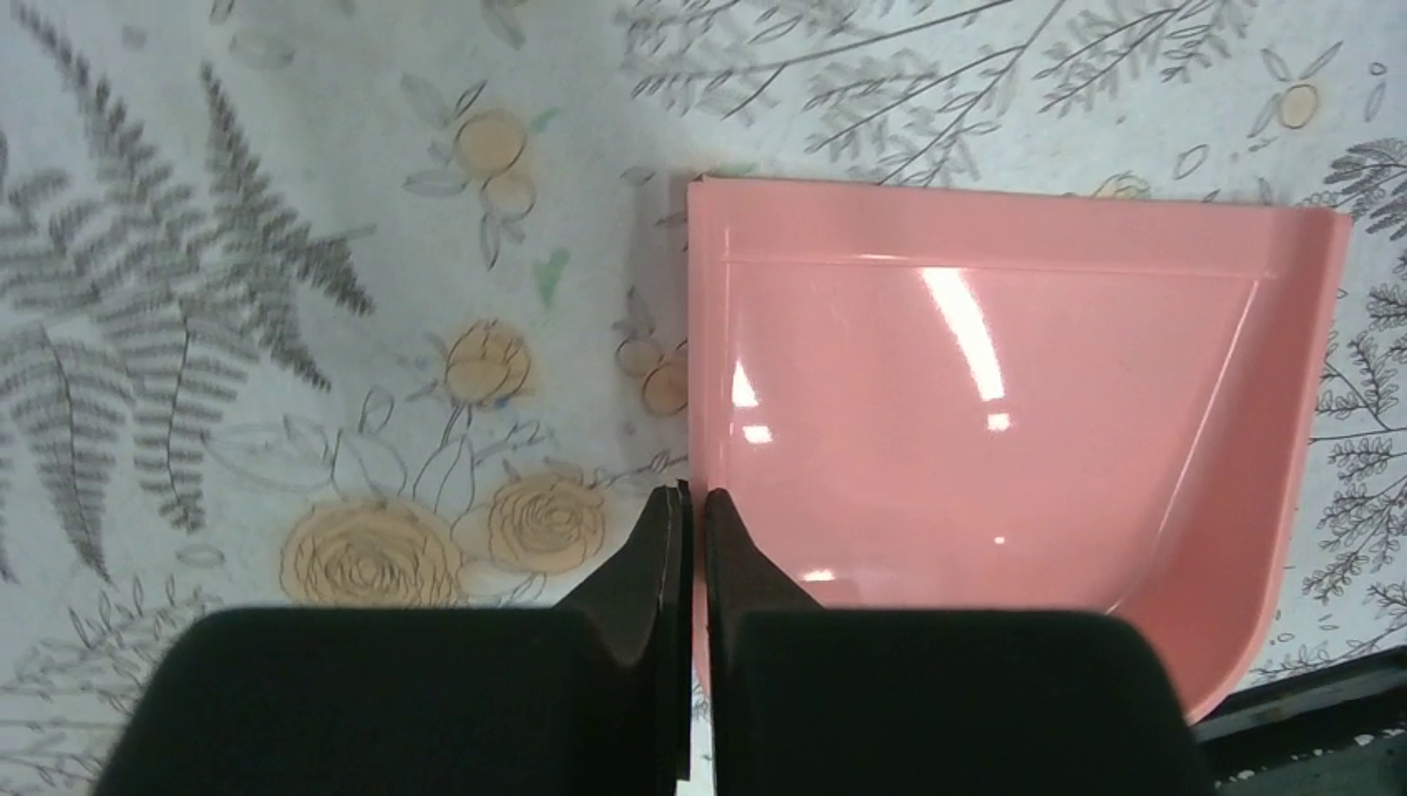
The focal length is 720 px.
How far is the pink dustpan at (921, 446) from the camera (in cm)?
17.5
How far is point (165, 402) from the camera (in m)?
0.143
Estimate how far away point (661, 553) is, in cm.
10.3
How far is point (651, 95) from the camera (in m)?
0.137
